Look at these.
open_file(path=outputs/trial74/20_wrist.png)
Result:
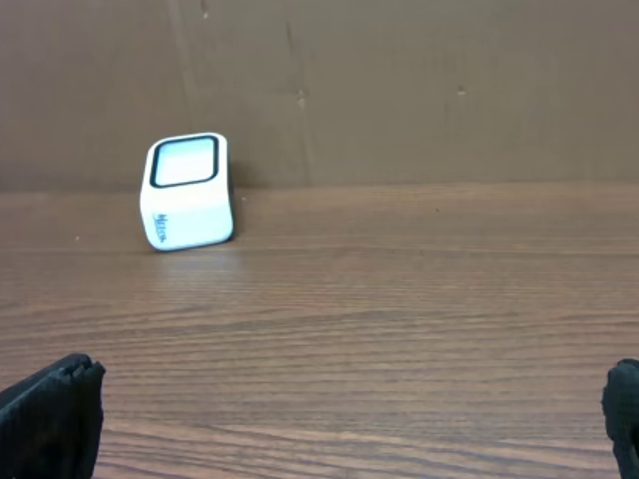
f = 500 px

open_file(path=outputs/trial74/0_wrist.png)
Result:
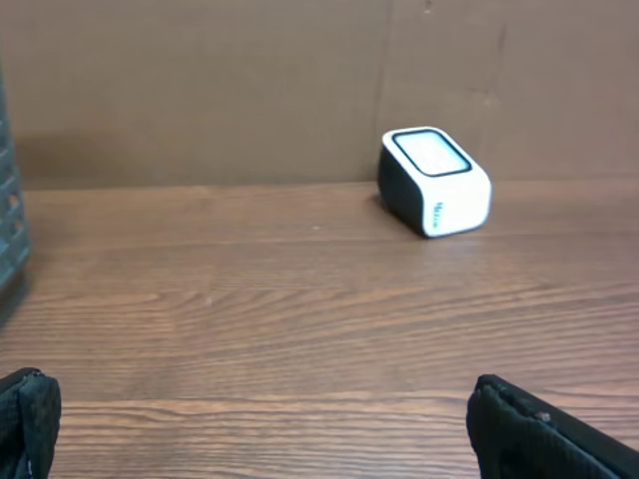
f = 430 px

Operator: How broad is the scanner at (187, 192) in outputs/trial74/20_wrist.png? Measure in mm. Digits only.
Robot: 92
